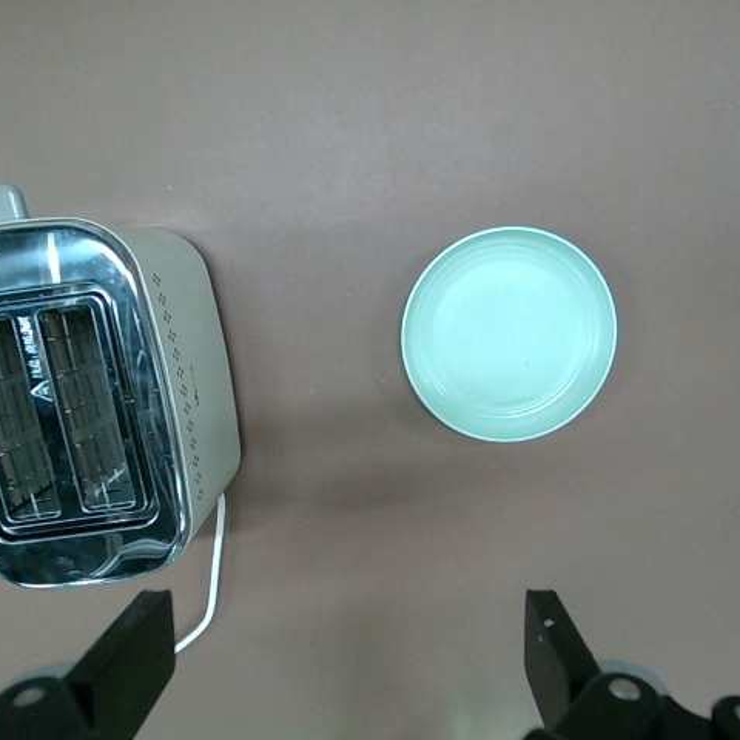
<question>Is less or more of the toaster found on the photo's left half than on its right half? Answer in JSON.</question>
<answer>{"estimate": "more"}</answer>
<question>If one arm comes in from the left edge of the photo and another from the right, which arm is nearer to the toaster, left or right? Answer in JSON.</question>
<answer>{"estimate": "left"}</answer>
